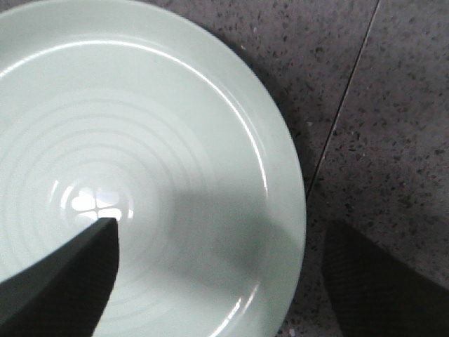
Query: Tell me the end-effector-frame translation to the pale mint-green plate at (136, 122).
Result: 1.6 inches to the left / 1.0 inches up / 2.5 inches forward
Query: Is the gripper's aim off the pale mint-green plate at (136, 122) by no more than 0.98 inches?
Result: No
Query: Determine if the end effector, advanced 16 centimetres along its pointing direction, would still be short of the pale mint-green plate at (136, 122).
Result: No
